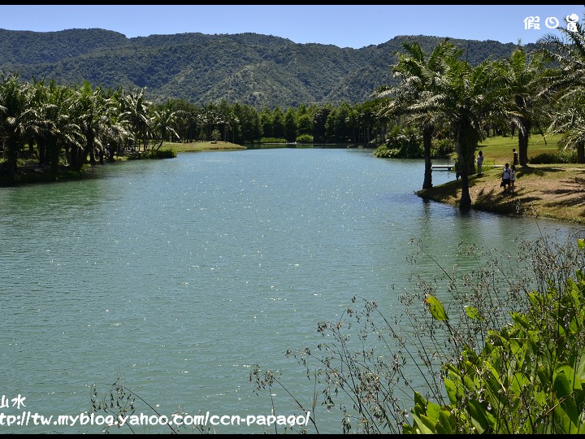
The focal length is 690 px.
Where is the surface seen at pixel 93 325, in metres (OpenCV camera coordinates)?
(-4.37, 2.33, 15.20)

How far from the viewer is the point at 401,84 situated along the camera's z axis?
40250mm

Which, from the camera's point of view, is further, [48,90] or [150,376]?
[48,90]

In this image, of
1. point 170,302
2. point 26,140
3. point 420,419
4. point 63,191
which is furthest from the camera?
point 26,140

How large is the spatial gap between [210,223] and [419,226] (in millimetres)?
9703

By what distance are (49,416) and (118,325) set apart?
4.80 metres

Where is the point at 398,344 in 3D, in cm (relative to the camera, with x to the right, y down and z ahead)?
(199, 233, 1294)

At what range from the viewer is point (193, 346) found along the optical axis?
44.8 feet

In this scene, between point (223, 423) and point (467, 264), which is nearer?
point (223, 423)

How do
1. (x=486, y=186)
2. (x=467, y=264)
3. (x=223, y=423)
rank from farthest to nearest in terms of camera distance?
(x=486, y=186) > (x=467, y=264) > (x=223, y=423)

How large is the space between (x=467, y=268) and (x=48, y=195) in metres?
33.5

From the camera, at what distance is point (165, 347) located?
13609 millimetres

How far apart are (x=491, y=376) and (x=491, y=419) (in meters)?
0.68

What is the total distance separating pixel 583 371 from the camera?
6.51m

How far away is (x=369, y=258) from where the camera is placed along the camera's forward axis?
22.6m

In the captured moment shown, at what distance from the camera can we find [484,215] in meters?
32.2

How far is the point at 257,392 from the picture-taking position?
11.3 metres

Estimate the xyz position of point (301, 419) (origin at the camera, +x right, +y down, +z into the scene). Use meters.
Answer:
(0.14, 2.89, 10.02)

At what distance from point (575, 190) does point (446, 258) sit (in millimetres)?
13550

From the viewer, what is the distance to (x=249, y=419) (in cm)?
1008

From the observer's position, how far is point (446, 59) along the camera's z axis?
37156mm

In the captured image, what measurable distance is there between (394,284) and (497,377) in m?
12.1

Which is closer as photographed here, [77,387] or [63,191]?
[77,387]
